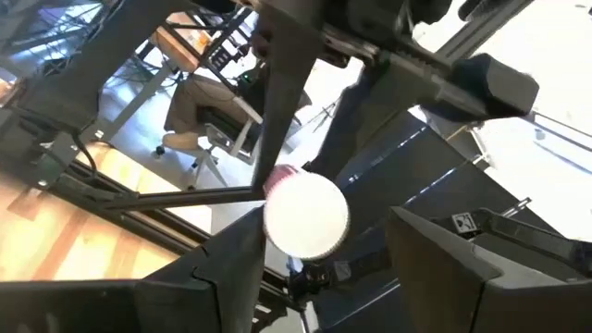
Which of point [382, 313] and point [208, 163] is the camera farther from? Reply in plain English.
That's point [208, 163].
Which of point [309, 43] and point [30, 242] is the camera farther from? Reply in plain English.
That's point [30, 242].
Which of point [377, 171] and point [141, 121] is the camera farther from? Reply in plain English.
That's point [377, 171].
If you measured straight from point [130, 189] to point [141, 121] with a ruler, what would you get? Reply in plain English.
That's roughly 2.03 m.
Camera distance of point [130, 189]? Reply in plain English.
Maybe 0.57 m.
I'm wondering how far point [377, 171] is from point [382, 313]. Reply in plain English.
About 1.22 m apart.
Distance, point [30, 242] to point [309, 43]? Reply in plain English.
Looks like 0.45 m.
